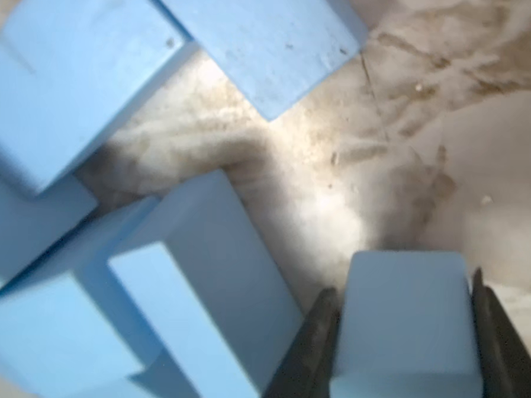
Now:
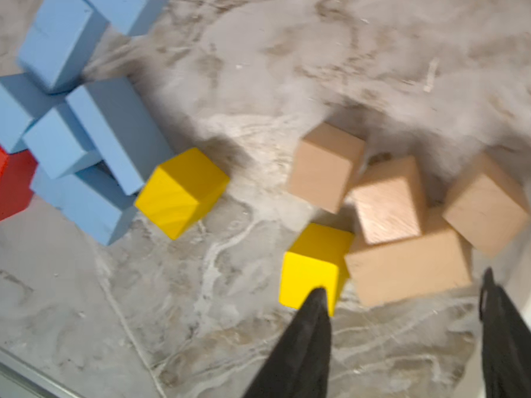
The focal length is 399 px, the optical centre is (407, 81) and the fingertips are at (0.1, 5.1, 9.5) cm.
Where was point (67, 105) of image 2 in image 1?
[108, 271]
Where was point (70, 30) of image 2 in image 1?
[113, 75]
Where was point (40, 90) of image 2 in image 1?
[11, 189]
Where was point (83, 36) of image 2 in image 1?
[145, 87]
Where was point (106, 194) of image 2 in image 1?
[162, 393]
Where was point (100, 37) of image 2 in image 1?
[170, 78]
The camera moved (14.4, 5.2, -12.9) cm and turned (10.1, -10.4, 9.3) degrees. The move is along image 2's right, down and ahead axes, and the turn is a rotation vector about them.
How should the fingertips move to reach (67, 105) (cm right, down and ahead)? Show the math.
Match in image 1: (108, 271)
Lens distortion: small
Corrected for the turn = (108, 271) rotated by (-10.1, 10.4, -9.3) degrees = (222, 381)
Disparity in y = 381 − 105 = 276 px
Pixels from centre = 381 − 81 = 300 px
Depth = (focal length × move down − pixels from centre × move ahead) / disparity = (399 × 5.2 − 300 × (-12.9)) / 276 = (2074.8 − (-3870)) / 276 = 5944.8 / 276 = 21.5 cm
Right of the camera = (x − centre x) × depth / focal length = (67 − 407) × 21.5 / 399 = -18.3 cm
Down from the camera = (y − centre y) × depth / focal length = (105 − 81) × 21.5 / 399 = 1.3 cm
From the fingertips = (right, down, depth) − fingertips = (-18.3, 1.3, 21.5) − (0.1, 5.1, 9.5) = (-18.4, -3.8, 12.0) cm
Between the fingers? no
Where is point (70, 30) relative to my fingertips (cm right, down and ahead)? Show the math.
Match in image 1: (113, 75)
Lens distortion: small
Corrected for the turn = (113, 75) rotated by (-10.1, 10.4, -9.3) degrees = (215, 181)
Disparity in y = 181 − 30 = 151 px
Pixels from centre = 181 − 81 = 100 px
Depth = (focal length × move down − pixels from centre × move ahead) / disparity = (399 × 5.2 − 100 × (-12.9)) / 151 = (2074.8 − (-1290)) / 151 = 3364.8 / 151 = 22.3 cm
Right of the camera ≈ -18.9 cm
Down from the camera ≈ -2.7 cm
From the fingertips = (right, down, depth) − fingertips = (-18.9, -2.7, 22.3) − (0.1, 5.1, 9.5) = (-19.0, -7.8, 12.8) cm
Between the fingers? no
